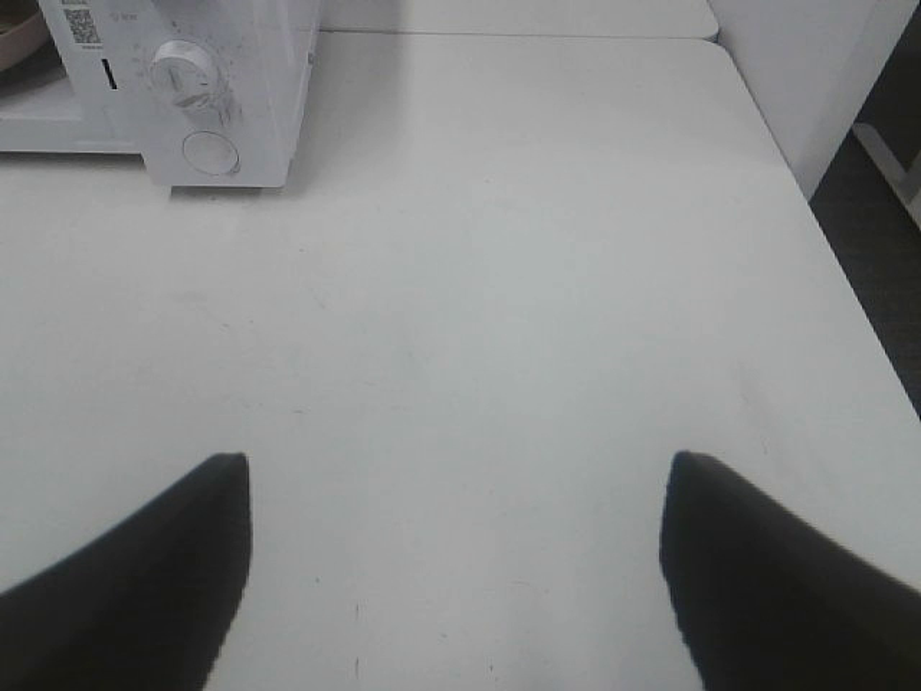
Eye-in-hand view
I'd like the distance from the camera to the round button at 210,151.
485 mm
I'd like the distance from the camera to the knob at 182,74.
423 mm
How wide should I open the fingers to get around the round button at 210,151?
35 mm
